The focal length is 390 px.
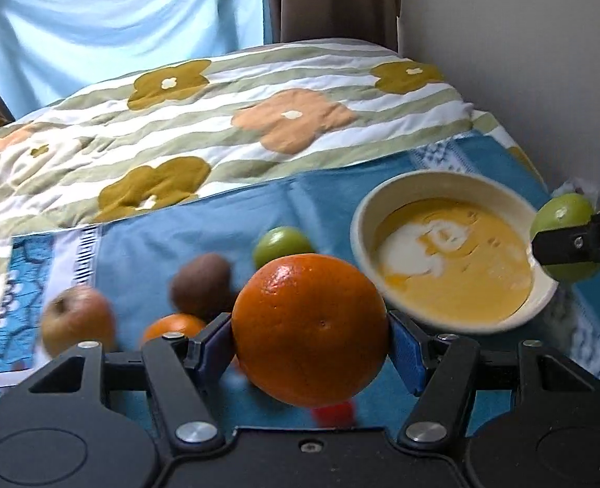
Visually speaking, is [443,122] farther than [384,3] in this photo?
No

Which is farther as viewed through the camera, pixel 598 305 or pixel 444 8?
pixel 444 8

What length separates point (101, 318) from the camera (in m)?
0.28

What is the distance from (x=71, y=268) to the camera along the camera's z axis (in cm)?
38.4

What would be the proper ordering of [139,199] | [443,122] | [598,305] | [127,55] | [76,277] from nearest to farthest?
[598,305] < [76,277] < [139,199] < [443,122] < [127,55]

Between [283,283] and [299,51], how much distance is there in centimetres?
122.9

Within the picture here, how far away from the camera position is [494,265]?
1.143 ft

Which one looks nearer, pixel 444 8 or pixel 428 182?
pixel 428 182

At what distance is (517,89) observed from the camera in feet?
3.08

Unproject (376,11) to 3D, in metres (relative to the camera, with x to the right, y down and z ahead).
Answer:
(0.310, -0.955, 1.379)

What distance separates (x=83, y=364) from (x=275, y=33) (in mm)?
1618

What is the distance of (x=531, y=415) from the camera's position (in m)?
0.06

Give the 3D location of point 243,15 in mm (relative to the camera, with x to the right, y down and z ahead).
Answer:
(-248, -964, 1440)

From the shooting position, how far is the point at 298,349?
0.398 ft

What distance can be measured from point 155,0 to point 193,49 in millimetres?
283

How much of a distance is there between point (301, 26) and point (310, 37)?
0.07 m

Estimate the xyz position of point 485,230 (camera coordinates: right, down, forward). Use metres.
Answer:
(0.196, -0.013, 0.380)

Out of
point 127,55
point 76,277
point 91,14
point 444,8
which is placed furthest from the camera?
point 127,55

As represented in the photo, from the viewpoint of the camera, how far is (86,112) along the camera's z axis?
1.05 metres

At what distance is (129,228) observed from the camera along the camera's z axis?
1.385ft

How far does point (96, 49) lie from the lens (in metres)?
1.30

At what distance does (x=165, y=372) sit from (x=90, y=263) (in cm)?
36.3

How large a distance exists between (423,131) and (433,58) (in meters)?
0.64
